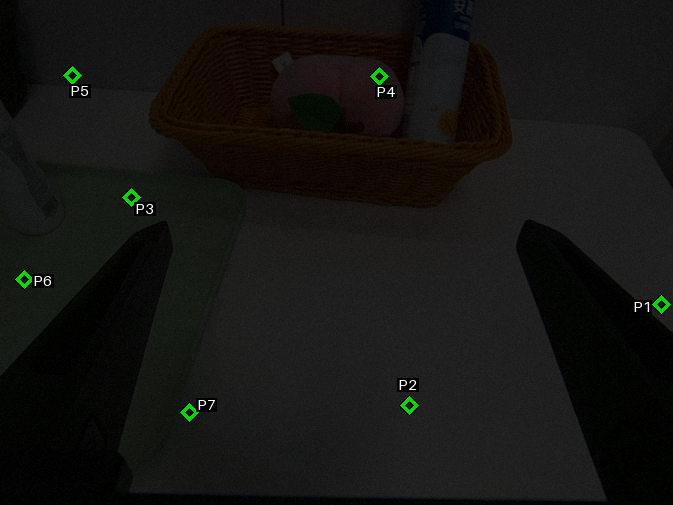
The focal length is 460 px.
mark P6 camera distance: 34.8 centimeters
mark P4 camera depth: 39.9 centimeters
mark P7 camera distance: 28.7 centimeters
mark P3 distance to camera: 41.9 centimeters
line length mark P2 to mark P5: 54.9 centimeters
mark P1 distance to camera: 37.5 centimeters
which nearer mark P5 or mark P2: mark P2
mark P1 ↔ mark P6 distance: 50.8 centimeters
